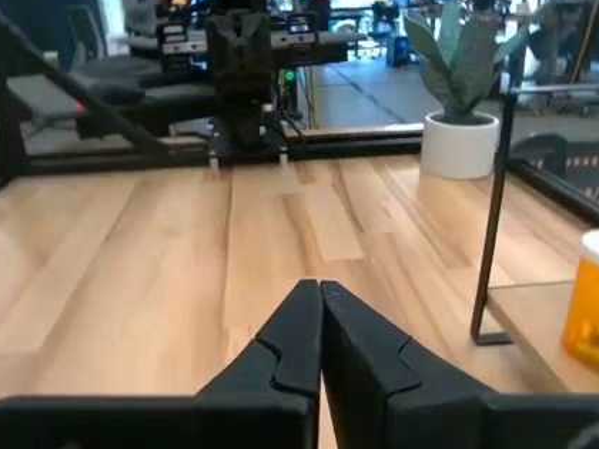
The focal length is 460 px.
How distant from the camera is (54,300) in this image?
40.0cm

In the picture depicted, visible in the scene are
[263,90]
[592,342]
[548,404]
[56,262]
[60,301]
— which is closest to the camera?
[548,404]

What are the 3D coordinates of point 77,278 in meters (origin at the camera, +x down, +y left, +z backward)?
(0.051, 0.211, -0.431)

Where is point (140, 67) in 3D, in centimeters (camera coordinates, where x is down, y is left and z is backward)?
(-34.7, 35.3, -100.2)

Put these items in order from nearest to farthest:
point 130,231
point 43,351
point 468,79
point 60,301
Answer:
point 43,351, point 60,301, point 130,231, point 468,79

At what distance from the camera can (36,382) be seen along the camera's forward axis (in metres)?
0.313

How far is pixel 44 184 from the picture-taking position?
659 mm

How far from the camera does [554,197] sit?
562 millimetres

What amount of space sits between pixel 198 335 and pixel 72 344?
0.319ft

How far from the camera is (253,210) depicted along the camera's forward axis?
563 mm

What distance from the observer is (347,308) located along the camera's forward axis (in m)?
0.089

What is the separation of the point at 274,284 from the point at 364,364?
0.353 meters

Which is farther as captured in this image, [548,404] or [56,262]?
[56,262]

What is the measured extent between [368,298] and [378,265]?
0.181 ft

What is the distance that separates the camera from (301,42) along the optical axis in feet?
1.755

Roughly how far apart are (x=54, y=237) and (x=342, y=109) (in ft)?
8.855

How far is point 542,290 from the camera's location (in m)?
0.328

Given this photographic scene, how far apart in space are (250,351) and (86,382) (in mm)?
293

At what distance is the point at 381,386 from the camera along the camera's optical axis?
0.062 meters

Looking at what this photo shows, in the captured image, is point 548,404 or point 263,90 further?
point 263,90

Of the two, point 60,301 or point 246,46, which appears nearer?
point 60,301

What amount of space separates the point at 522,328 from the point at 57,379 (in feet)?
1.018

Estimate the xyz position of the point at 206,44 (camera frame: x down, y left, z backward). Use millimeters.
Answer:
(-204, 106, -517)
